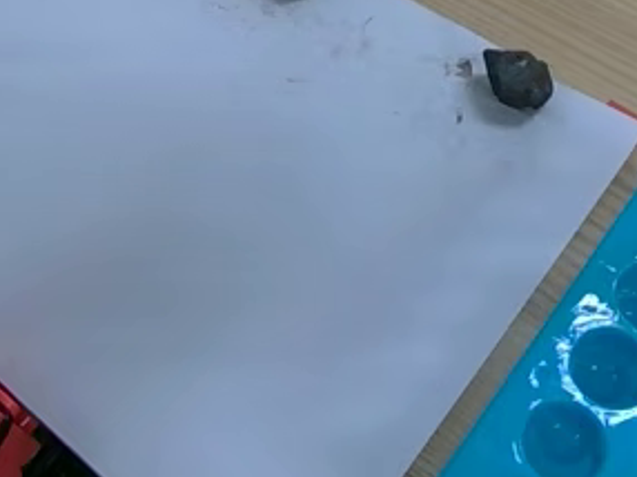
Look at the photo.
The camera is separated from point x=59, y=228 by thirty-two centimetres.
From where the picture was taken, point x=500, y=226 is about thirty-one centimetres away.
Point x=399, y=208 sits thirty-one centimetres from the camera.
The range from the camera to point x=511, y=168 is thirty-two centimetres.
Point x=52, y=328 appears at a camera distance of thirty centimetres.
